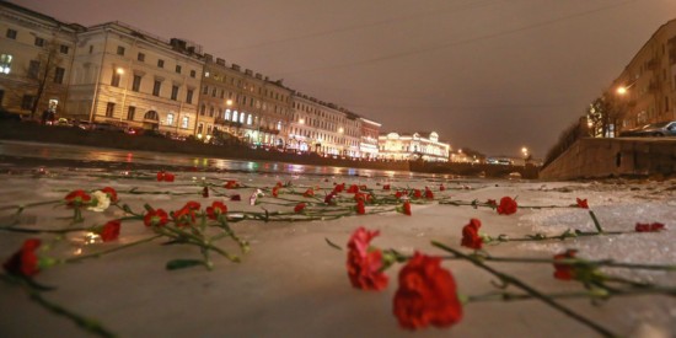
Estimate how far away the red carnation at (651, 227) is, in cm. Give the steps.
Opposite edges: (634, 227), (664, 226)
Actual span ≈ 13.9 cm
Span in pixels = √((664 - 634)² + (227 - 226)²) = 30 px
Focal length ≈ 330 px
Depth = focal length · actual span / span in pixels = 330 · 13.9 / 30 = 152.9 cm
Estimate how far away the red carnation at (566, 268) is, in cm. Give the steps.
Opposite edges: (568, 248), (567, 280)
Actual span ≈ 8.6 cm
Span in pixels = √((568 - 567)² + (280 - 248)²) = 32 px
Depth = focal length · actual span / span in pixels = 330 · 8.6 / 32 = 88.7 cm
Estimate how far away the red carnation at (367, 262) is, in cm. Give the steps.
Opposite edges: (358, 227), (370, 290)
Actual span ≈ 15.4 cm
Span in pixels = √((370 - 358)² + (290 - 227)²) = 64 px
Depth = focal length · actual span / span in pixels = 330 · 15.4 / 64 = 79.4 cm
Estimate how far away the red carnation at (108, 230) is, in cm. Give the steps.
Opposite edges: (110, 220), (110, 241)
Actual span ≈ 8.5 cm
Span in pixels = 241 - 220 = 21 px
Depth = focal length · actual span / span in pixels = 330 · 8.5 / 21 = 133.6 cm
